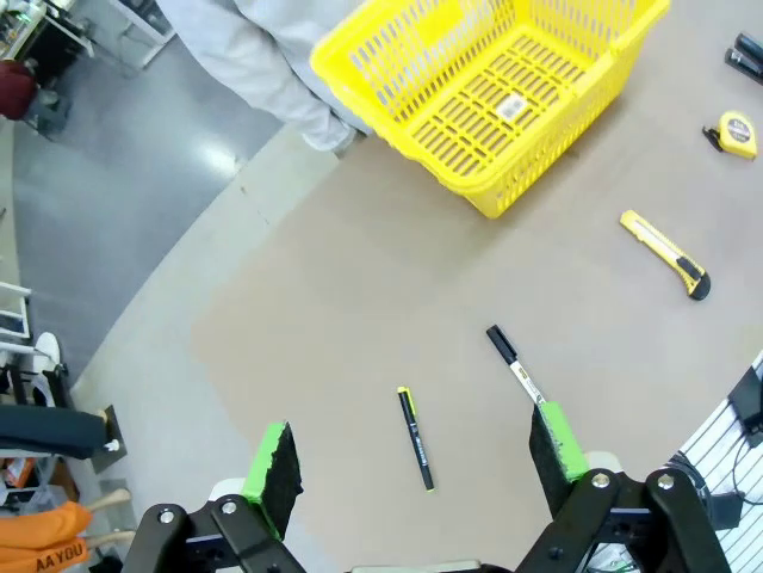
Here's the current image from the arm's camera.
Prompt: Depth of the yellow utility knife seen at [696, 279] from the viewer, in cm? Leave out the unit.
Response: 42.4

